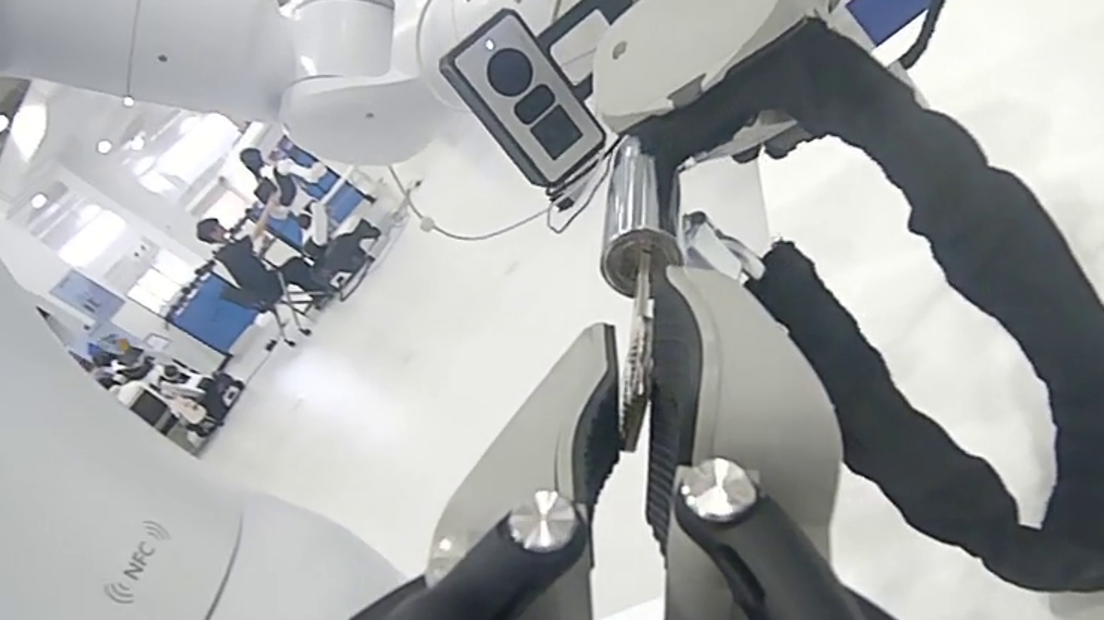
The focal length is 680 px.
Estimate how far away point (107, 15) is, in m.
0.451
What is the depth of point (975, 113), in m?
0.498
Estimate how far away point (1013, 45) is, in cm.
51.2
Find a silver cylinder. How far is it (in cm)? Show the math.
Location: (644, 205)
Opposite edges: (605, 217), (679, 217)
Apparent span = 679 - 605 = 74 px
Actual span: about 1.7 cm
Depth = focal length * actual span / apparent span = 680 * 1.7 / 74 = 15.6 cm
